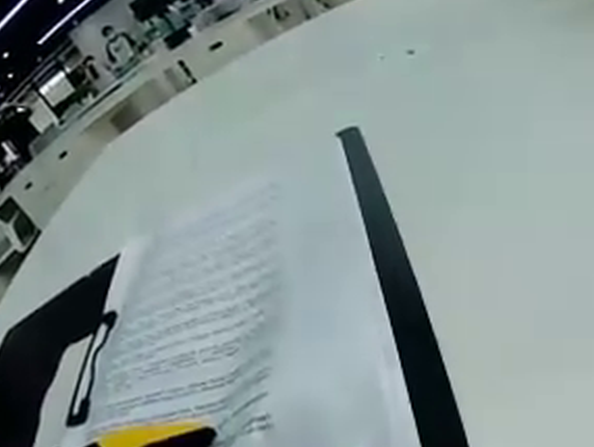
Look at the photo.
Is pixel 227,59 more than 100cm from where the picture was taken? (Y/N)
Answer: Y
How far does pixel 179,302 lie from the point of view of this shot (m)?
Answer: 0.264m
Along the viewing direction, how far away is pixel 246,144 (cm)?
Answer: 45.5cm
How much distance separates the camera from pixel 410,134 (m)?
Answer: 0.300m
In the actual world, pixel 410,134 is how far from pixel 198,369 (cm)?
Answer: 21.0cm
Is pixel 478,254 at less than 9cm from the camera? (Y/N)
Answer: N
